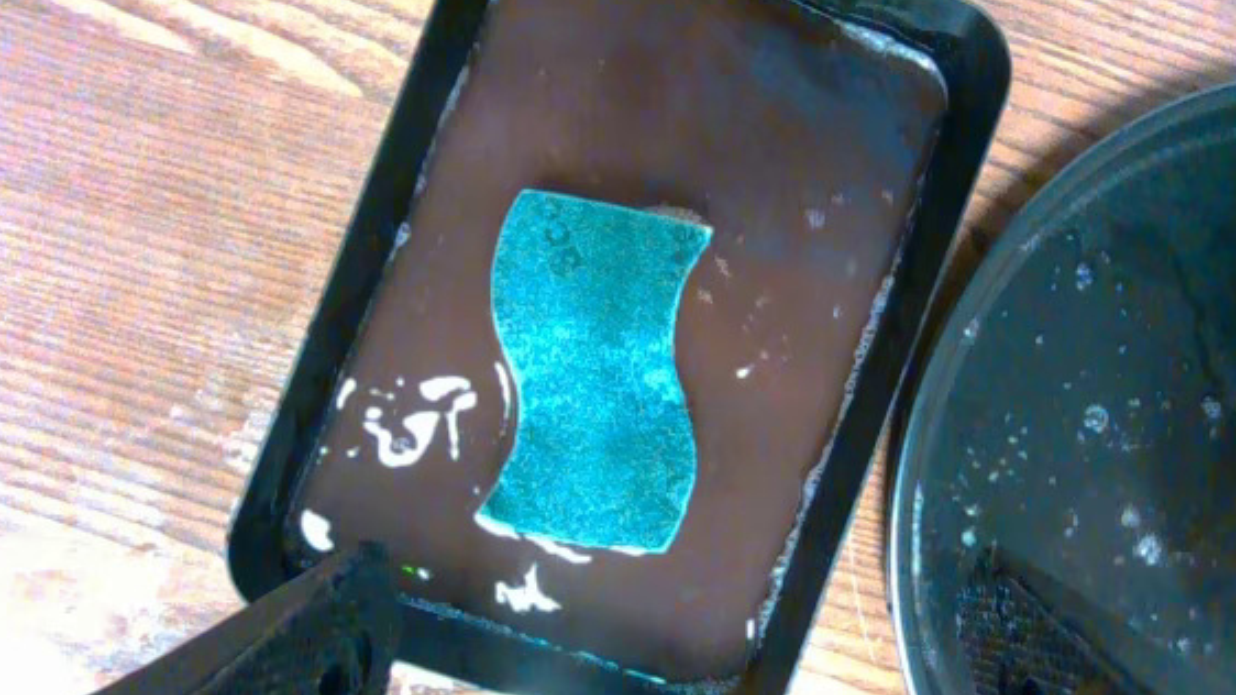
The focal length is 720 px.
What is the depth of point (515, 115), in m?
0.26
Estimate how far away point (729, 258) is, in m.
0.27
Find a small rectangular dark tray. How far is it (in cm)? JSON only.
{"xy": [412, 221], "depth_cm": 25.5}
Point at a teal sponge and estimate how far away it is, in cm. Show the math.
Pixel: (594, 370)
Endpoints: (582, 547), (604, 203)
Size in pixels = sqrt((604 - 582)**2 + (547 - 203)**2) = 345 px
Real size ~ 12.7 cm
Depth = focal length * real size / size in pixels = 720 * 12.7 / 345 = 26.5 cm
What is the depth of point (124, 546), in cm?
25.4
